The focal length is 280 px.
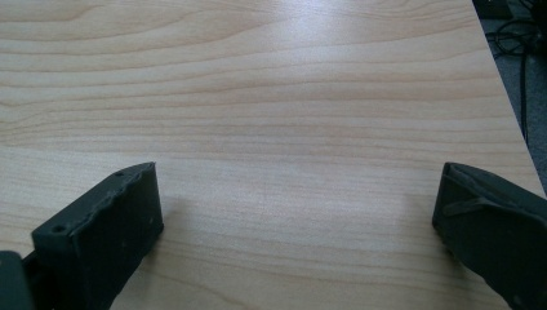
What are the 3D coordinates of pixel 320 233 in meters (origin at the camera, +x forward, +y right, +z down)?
(0.096, 0.016, 0.027)

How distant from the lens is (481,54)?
0.132m

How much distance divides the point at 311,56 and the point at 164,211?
93 millimetres

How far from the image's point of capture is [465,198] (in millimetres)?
71

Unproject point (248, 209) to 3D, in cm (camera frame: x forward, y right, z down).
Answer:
(9.9, -0.9, 1.9)

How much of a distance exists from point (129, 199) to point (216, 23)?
0.106 meters

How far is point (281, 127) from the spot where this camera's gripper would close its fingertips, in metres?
0.019

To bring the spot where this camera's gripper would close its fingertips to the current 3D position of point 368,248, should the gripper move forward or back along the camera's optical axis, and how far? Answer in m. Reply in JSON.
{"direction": "back", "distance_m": 0.019}

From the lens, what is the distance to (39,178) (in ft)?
0.343

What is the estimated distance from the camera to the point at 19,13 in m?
0.145

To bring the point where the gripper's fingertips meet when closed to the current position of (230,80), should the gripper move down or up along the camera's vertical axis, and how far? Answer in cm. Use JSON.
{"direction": "up", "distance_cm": 3.9}

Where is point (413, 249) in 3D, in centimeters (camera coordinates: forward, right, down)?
(9.3, 4.7, 3.2)

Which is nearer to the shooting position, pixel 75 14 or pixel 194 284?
pixel 194 284

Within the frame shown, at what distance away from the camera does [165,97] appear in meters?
0.121

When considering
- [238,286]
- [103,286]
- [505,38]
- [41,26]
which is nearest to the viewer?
[103,286]

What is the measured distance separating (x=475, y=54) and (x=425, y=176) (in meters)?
0.073

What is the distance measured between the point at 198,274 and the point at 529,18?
1.608 m

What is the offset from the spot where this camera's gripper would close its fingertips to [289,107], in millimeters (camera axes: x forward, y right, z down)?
(6, -2, -26)

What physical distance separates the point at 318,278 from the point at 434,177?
0.057 m

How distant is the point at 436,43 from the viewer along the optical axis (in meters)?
0.135

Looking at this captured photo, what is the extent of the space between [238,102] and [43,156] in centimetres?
7.9

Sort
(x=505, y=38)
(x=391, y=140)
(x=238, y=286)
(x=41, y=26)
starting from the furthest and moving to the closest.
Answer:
(x=505, y=38)
(x=41, y=26)
(x=391, y=140)
(x=238, y=286)

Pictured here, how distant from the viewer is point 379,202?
0.329 feet

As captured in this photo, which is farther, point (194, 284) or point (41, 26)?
point (41, 26)

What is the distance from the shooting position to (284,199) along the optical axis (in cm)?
10.1

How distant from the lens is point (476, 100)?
0.394 ft

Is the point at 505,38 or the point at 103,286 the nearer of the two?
the point at 103,286
